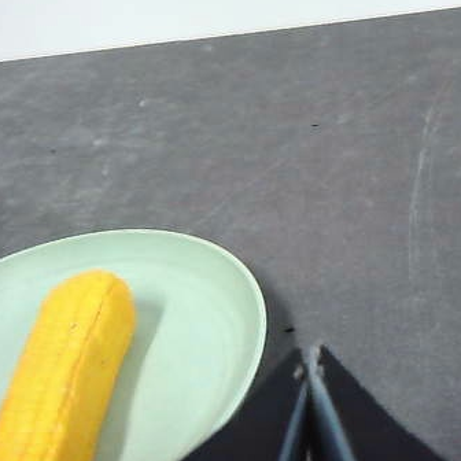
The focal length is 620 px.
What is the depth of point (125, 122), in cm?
57.5
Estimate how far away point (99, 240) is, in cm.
36.4
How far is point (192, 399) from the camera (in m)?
0.280
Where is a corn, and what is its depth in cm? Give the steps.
Pixel: (54, 409)
Edges: (16, 371), (108, 403)
Size in pixels = sqrt((108 - 16)^2 + (403 - 371)^2) = 97 px
Actual size ≈ 4.0 cm
Depth = focal length * actual size / size in pixels = 620 * 4.0 / 97 = 25.6 cm
